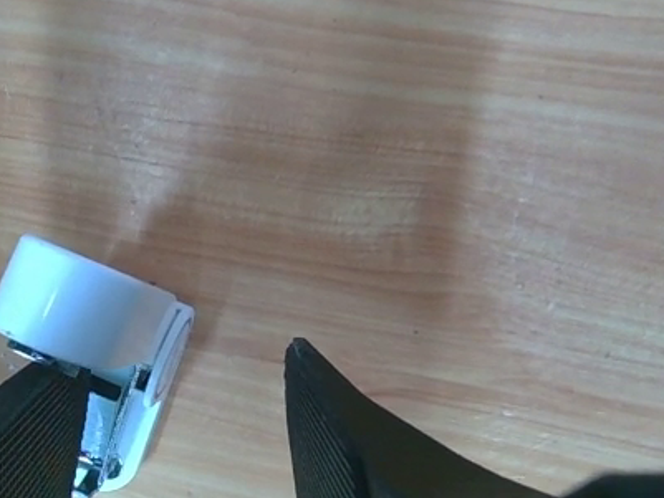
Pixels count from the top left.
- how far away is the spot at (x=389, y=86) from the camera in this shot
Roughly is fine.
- Somewhere near 16 cm.
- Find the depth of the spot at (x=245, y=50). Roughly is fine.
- Close to 16 cm.
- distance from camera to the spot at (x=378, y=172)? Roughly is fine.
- Looks like 16 cm.
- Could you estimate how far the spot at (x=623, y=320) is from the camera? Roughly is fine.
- Maybe 17 cm.
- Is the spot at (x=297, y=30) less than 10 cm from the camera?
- No
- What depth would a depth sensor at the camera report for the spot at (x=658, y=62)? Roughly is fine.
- 15 cm, roughly.
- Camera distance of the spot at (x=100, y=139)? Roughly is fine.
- Somewhere near 16 cm.
